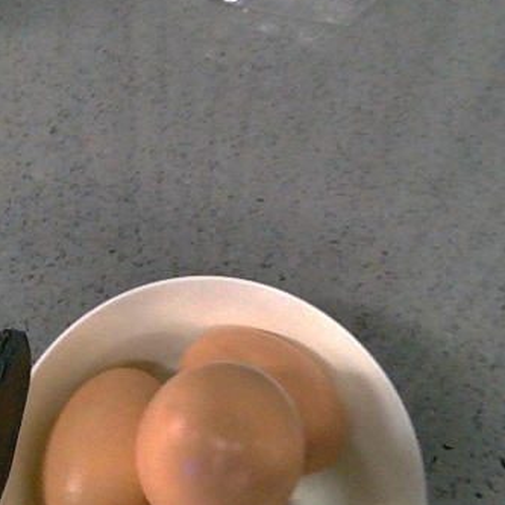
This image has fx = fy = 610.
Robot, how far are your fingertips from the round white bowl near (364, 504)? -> Distance is 4.3 inches.
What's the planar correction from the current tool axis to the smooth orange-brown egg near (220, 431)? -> Move 0.3 inches left and 1.7 inches down.
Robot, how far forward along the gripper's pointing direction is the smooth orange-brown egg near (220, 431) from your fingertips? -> Still 0.8 inches.
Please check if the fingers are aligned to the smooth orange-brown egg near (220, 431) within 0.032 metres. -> No.
